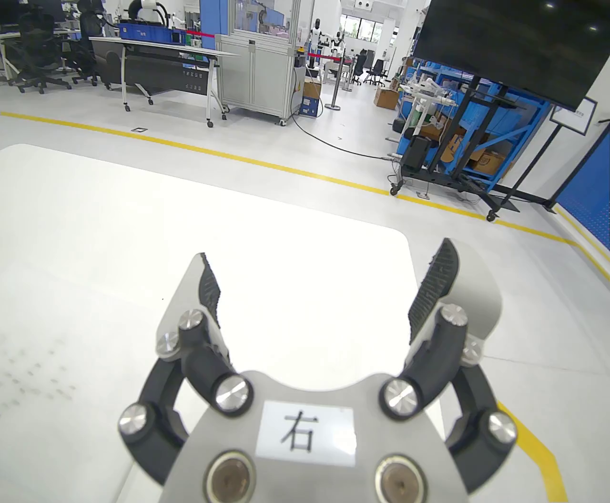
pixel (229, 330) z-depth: 0.9 feet.
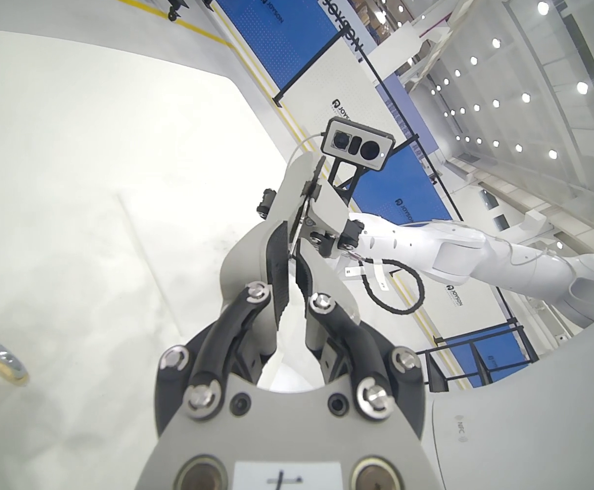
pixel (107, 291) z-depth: 0.8 feet.
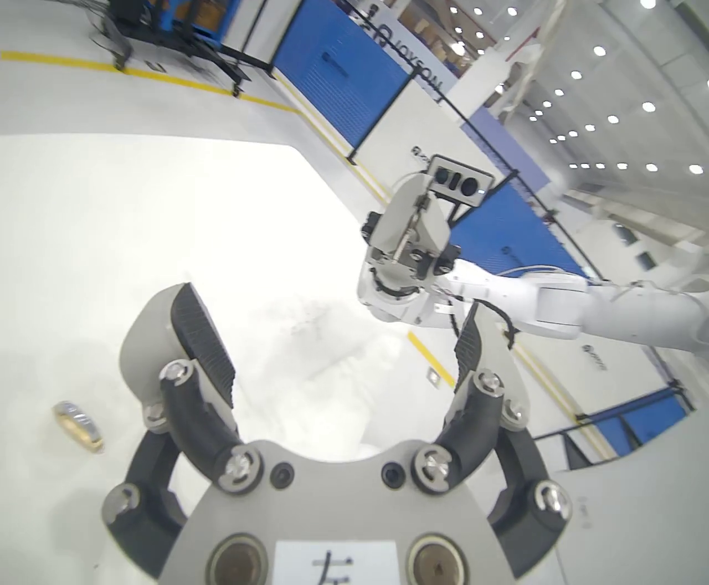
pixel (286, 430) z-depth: 1.1 feet.
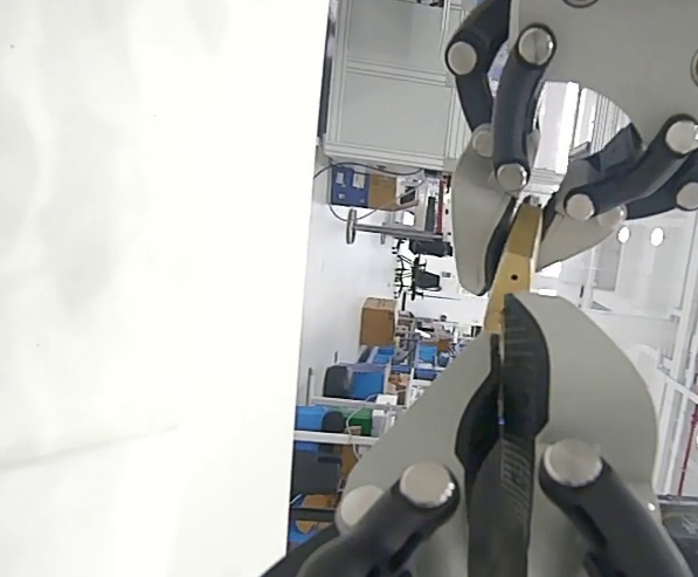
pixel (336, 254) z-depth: 15.5 feet.
